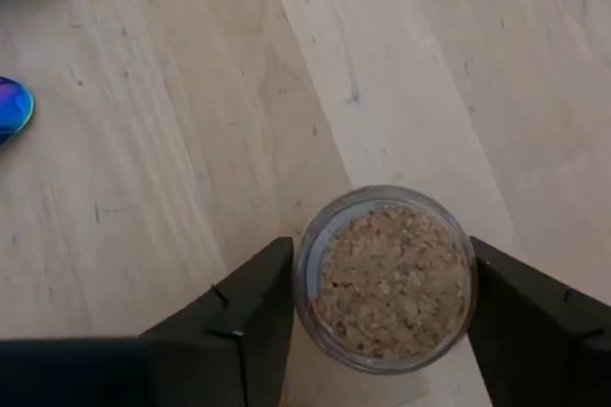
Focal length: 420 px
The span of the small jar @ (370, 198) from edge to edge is 0.04 m.
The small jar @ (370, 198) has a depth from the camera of 0.09 m.
